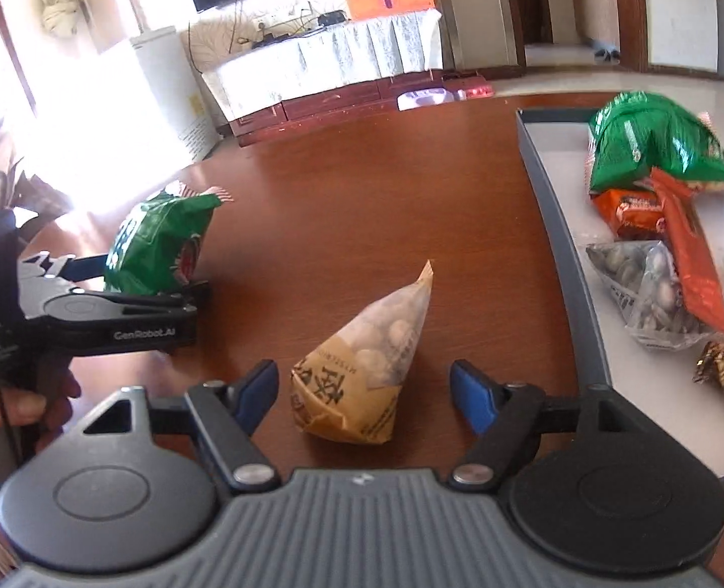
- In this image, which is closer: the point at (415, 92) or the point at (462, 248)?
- The point at (462, 248).
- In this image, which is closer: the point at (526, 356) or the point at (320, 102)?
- The point at (526, 356).
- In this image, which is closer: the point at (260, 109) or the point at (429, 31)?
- The point at (429, 31).
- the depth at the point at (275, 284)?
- 0.26 m.
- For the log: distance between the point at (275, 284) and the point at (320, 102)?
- 1.77 m.
